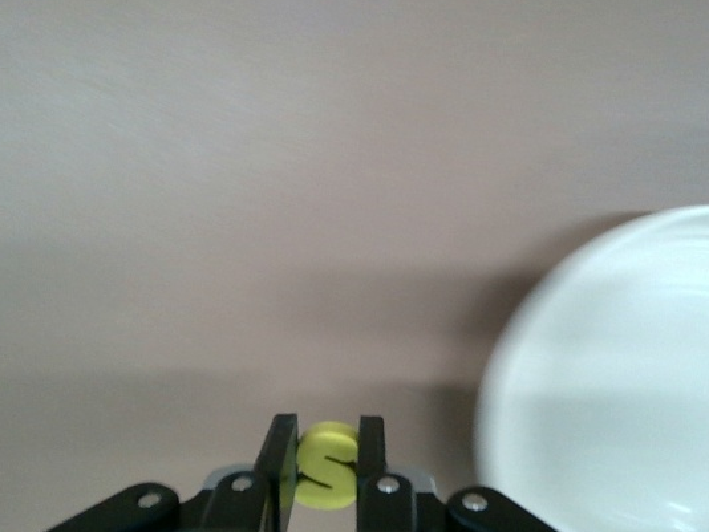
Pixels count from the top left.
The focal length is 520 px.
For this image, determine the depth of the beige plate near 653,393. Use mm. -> 240 millimeters
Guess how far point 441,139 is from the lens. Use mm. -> 228 millimeters
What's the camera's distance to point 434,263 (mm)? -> 236 millimeters
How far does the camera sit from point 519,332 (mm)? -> 219 millimeters
